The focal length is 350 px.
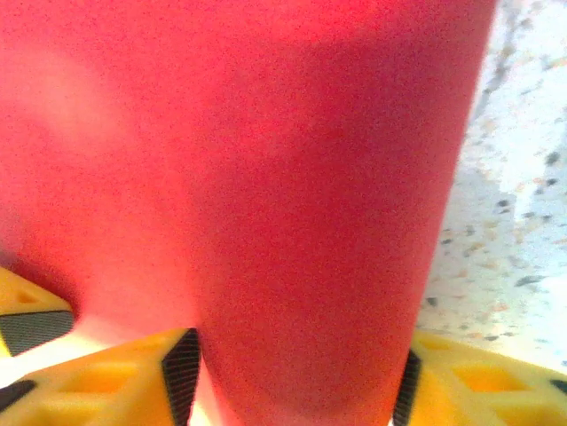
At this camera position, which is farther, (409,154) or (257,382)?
(257,382)

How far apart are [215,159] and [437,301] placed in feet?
0.21

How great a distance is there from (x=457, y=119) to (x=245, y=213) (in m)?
0.05

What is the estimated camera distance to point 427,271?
0.08m

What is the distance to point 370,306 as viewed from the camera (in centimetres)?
8.2

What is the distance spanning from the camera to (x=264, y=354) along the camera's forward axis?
9.4cm

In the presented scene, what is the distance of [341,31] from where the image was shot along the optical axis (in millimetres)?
64

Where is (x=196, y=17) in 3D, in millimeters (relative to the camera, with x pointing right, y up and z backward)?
(-18, 39, -70)

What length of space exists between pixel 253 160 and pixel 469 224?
5.0 cm

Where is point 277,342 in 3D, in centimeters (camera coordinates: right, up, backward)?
(-0.2, -3.4, -9.1)

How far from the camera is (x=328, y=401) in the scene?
0.298ft

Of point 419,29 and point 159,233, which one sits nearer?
point 419,29

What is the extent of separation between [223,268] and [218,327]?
0.02 meters

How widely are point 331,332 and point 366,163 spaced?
1.67 inches

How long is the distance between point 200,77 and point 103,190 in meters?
0.04

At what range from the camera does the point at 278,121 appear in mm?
73

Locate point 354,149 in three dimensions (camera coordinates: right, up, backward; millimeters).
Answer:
(14, 13, -71)

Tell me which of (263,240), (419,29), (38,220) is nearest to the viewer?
(419,29)

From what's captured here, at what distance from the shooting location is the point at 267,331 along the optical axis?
0.09 meters

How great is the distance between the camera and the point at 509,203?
0.235ft

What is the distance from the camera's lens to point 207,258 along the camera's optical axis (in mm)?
92

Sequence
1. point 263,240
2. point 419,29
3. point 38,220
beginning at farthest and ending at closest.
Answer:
point 38,220 → point 263,240 → point 419,29
